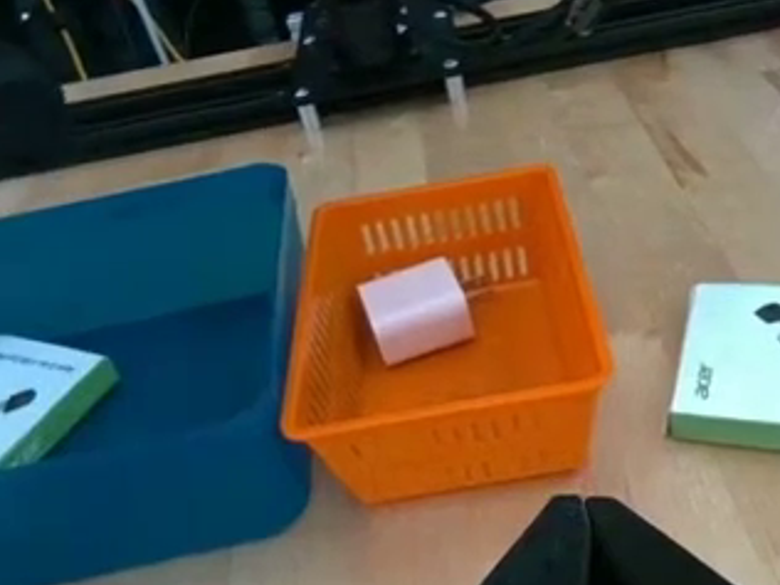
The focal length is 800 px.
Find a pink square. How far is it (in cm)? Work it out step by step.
Pixel: (418, 312)
Endpoints: (368, 327), (466, 293)
Size in pixels = sqrt((466 - 368)^2 + (327 - 293)^2) = 104 px
Physical size ≈ 4.5 cm
Depth = focal length * physical size / size in pixels = 800 * 4.5 / 104 = 34.6 cm
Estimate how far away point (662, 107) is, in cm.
52.0
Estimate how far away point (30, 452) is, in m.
0.344
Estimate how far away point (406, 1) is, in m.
0.553
